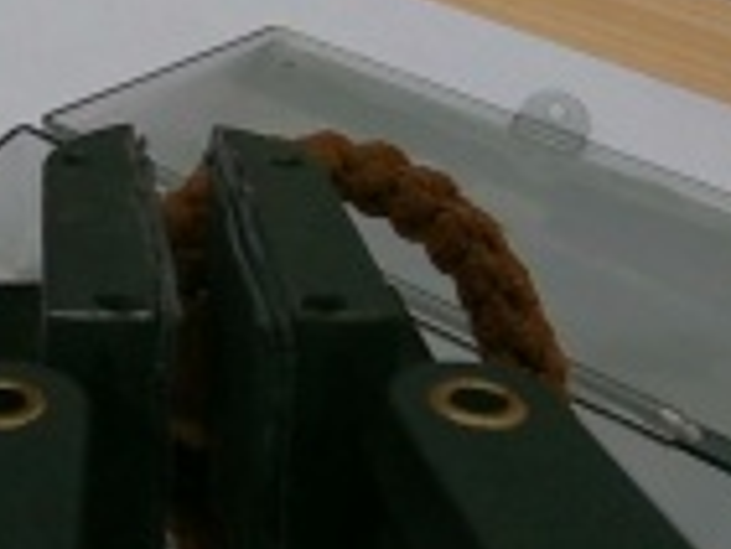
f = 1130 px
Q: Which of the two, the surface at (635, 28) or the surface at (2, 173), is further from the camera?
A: the surface at (635, 28)
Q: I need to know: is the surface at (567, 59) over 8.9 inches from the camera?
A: yes
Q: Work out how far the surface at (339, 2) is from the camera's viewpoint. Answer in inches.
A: roughly 15.1 inches
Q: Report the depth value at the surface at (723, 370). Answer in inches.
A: roughly 11.4 inches
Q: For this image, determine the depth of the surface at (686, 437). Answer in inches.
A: roughly 8.7 inches
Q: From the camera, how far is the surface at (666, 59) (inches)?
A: roughly 16.3 inches
